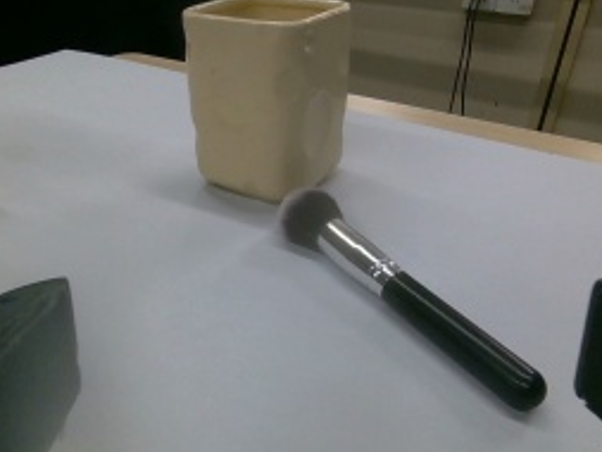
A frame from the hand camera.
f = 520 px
Q: Splitting the photo down the middle, which half would be wrong to throw away if the plain black handle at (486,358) is needed, left or right?
A: right
Q: Does a band rising from the image's bottom edge touch the cup before it touches the plain black handle?
A: no
Q: If this photo were printed and then turned round through a full circle, which side would the plain black handle be on, left or right?
A: right
